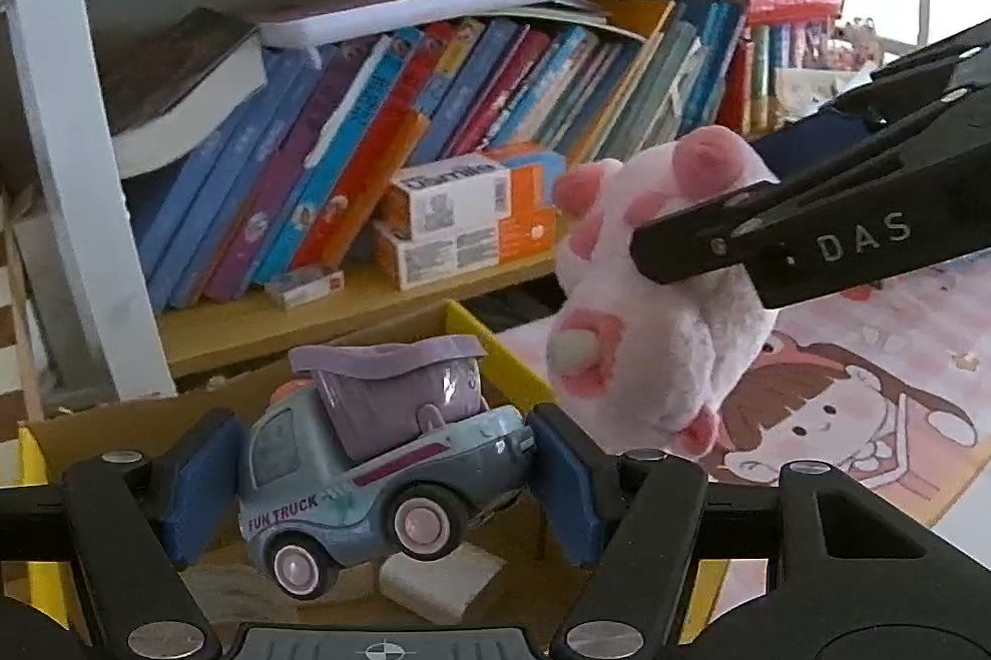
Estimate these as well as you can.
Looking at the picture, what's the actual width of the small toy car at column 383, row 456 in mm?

52

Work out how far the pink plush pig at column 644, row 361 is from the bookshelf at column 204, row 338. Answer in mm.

395

